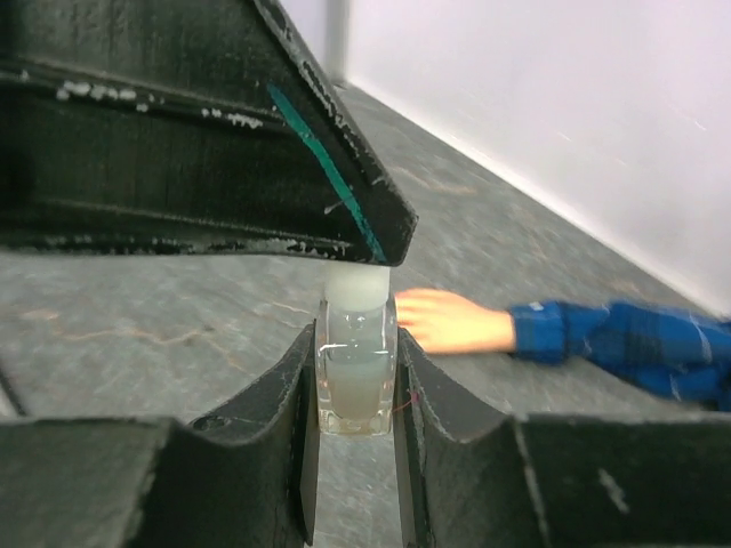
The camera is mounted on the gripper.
The surface at (42,361) to the surface at (162,194), how far? In inches, please.
Answer:
20.2
The surface at (207,464) to the surface at (631,82), how far? In inches, please.
Answer:
27.1
The surface at (645,74) to the surface at (371,529), how far? In inches, please.
Answer:
24.2
What's the camera's distance to the surface at (645,74)? In inches, please.
Answer:
21.8
Is the surface at (207,464) more remote from the camera than the surface at (631,82)? Reply YES or NO.
Answer:
NO
Determine whether the surface at (42,361) is positioned at a distance of less than 30 in from the camera. Reply YES or NO.
Answer:
YES
What's the camera's distance to the surface at (672,449)? In inches, please.
Answer:
1.3
